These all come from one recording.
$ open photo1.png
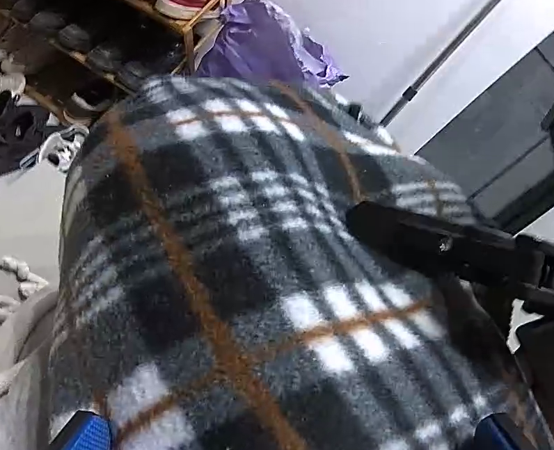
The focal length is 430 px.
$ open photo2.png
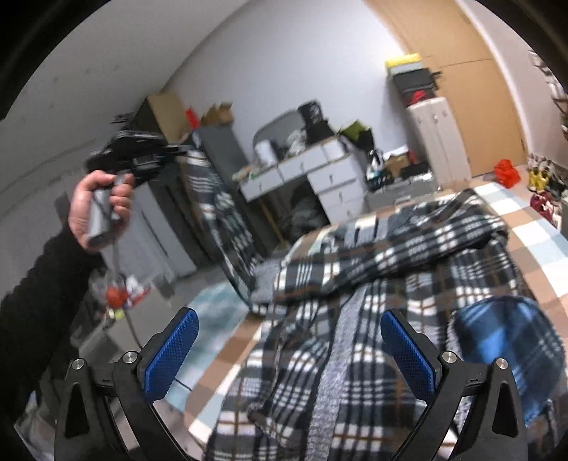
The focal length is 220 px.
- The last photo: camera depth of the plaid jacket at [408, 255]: 0.266 m
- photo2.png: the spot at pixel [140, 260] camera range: 2.432 m
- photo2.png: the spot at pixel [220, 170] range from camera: 1.669 m
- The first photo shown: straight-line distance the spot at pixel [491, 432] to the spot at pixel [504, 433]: 0.004 m
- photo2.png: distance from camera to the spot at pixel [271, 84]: 1.556 m
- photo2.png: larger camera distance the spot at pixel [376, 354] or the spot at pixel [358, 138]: the spot at pixel [358, 138]
